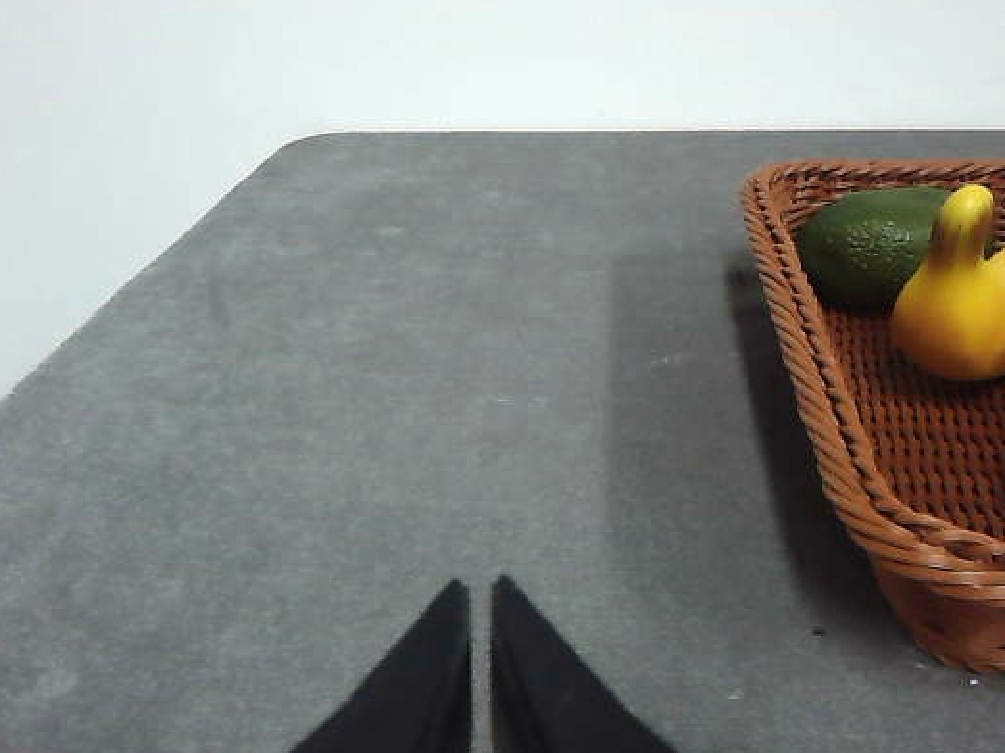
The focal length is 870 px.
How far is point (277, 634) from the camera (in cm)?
27.4
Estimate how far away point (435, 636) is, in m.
0.10
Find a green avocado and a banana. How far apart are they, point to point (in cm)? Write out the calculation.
Green avocado: pixel (873, 242), depth ~ 38.2 cm
Banana: pixel (979, 300), depth ~ 30.4 cm
Difference across the image ~ 3.4 cm
Depth difference = 38.2 - 30.4 = 7.8 cm
Straight-line distance = sqrt(difference across the image**2 + depth difference**2) = sqrt(3.4**2 + 7.8**2) = 8.5 cm
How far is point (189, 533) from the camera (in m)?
0.32
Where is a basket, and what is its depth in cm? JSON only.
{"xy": [852, 450], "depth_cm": 24.0}
